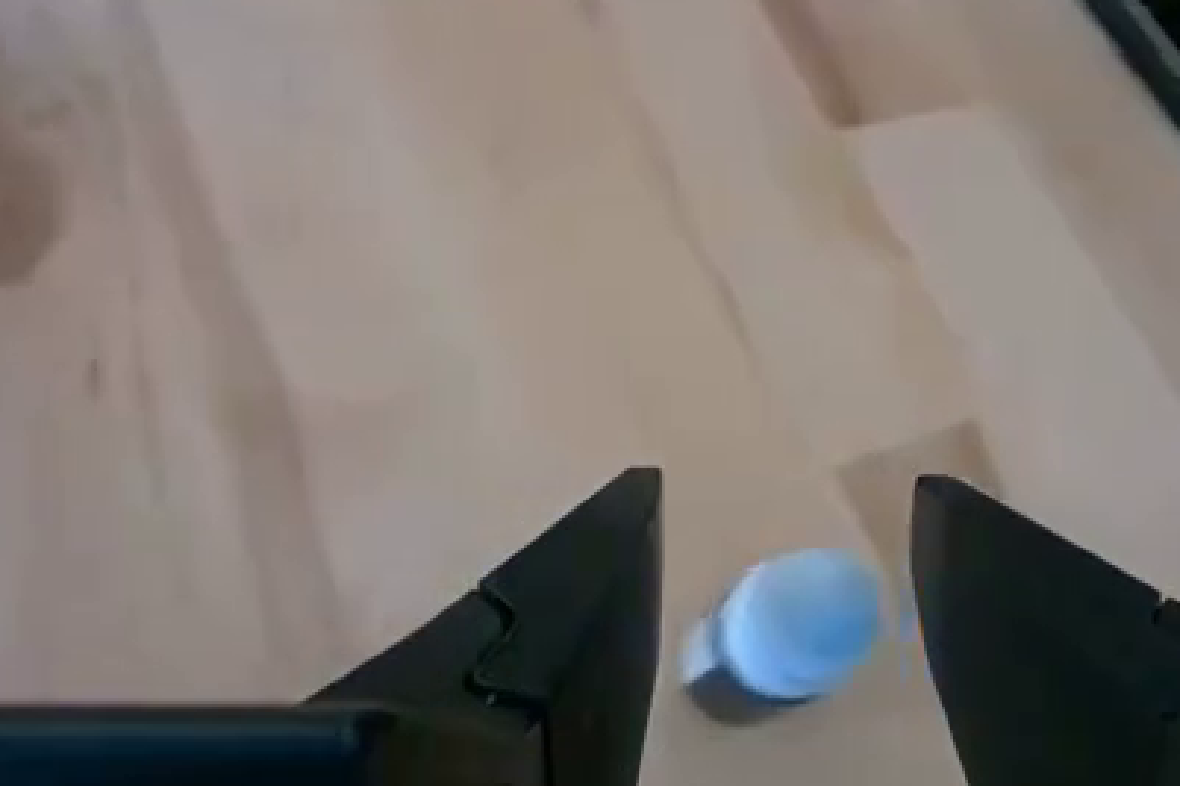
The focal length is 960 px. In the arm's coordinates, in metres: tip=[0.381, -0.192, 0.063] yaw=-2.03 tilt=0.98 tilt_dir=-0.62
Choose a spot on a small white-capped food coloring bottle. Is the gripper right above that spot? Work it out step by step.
Small white-capped food coloring bottle: pixel (784, 631)
Spot straight below the gripper: (776, 563)
Gap right in the image ≈ 0.002 m
Gap up in the image ≈ -0.008 m
Image right, in the arm's axes = (cos(yaw), sin(yaw)) = (cos(-2.03), sin(-2.03)) = (-0.443, -0.896)
Image up, in the arm's axes = (-sin(yaw), cos(yaw)) = (0.896, -0.443)
Move = gap right · image right + gap up · image up = 0.002 · (-0.443, -0.896) + (-0.008) · (0.896, -0.443) = (-0.008, 0.002) m
New position = tip + move = (0.381, -0.192) + (-0.008, 0.002) = (0.373, -0.190) m
Distance to move = √((-0.008)² + 0.002²) = 0.008 m
Lined up (within 0.02 m)? 0.008 < 0.02, so yes
